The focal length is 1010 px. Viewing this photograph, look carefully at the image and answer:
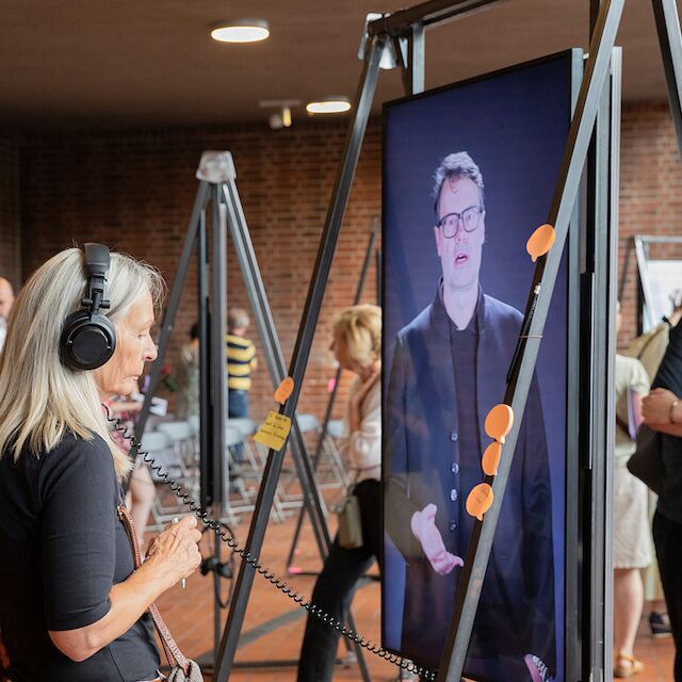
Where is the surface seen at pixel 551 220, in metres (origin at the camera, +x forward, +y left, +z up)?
(1.62, -0.34, 0.19)

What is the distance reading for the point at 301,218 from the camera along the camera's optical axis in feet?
31.7

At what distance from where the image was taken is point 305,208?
31.7ft

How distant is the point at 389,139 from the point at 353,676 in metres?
2.63

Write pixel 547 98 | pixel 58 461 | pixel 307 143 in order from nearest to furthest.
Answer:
pixel 58 461, pixel 547 98, pixel 307 143

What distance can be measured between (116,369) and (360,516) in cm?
188

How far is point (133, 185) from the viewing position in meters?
9.93

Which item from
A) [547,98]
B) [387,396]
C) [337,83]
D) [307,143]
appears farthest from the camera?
[307,143]

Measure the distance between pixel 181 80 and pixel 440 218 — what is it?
579 centimetres

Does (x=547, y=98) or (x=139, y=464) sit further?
(x=139, y=464)

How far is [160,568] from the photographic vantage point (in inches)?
64.8

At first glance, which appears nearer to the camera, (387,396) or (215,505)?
(387,396)

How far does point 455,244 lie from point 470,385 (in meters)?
0.30

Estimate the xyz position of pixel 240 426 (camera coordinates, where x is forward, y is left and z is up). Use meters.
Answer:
(8.16, 0.81, -0.69)

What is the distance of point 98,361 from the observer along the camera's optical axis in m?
1.53

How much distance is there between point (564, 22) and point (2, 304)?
11.7ft

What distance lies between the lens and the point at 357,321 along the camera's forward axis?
150 inches

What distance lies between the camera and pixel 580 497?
1.88 m

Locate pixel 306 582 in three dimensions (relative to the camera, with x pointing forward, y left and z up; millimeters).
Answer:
(5848, 201, -1398)

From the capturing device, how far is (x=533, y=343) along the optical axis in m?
1.63

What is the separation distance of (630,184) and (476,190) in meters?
7.39

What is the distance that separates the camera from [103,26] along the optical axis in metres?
5.86
